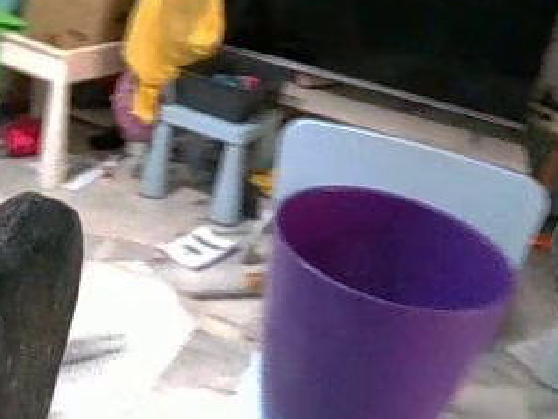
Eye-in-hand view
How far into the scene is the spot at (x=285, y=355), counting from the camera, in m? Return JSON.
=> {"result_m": 0.822}
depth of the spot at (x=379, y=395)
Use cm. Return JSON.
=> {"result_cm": 80.2}
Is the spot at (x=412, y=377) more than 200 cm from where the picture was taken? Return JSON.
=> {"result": false}
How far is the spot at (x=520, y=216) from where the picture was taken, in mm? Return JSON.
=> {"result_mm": 1002}
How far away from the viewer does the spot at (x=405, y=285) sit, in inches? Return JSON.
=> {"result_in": 38.0}
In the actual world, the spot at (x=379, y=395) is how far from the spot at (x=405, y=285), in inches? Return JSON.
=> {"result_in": 7.8}
